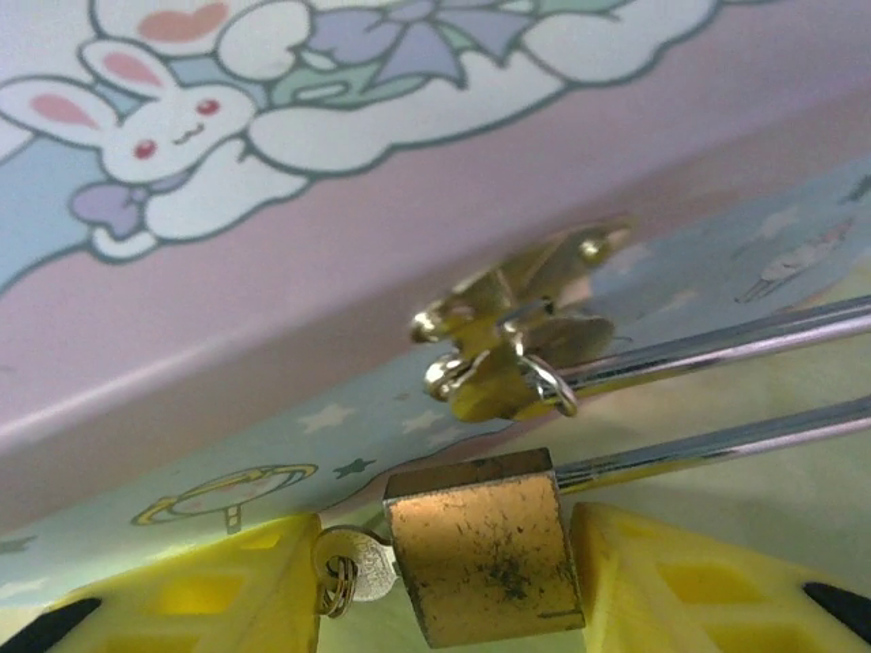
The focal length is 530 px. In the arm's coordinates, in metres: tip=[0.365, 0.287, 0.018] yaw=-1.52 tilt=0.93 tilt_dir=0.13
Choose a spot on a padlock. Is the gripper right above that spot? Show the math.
Padlock: at (479, 561)
Where the gripper would land: (449, 535)
Gap right in the picture ~ 0.006 m
Gap up in the picture ~ -0.005 m
Picture right, in the arm's axes = (cos(yaw), sin(yaw)) = (cos(-1.52), sin(-1.52)) = (0.051, -0.999)
Picture up, in the arm's axes = (-sin(yaw), cos(yaw)) = (0.999, 0.051)
Move = gap right * picture right + gap up * picture up = 0.006 * (0.051, -0.999) + (-0.005) * (0.999, 0.051) = (-0.005, -0.006) m
Goal = tip + move = (0.365, 0.287) + (-0.005, -0.006) = (0.360, 0.281) m
Length of the move = sqrt((-0.005)**2 + (-0.006)**2) = 0.008 m
Lined up (within 0.02 m)? 0.008 < 0.02, so yes
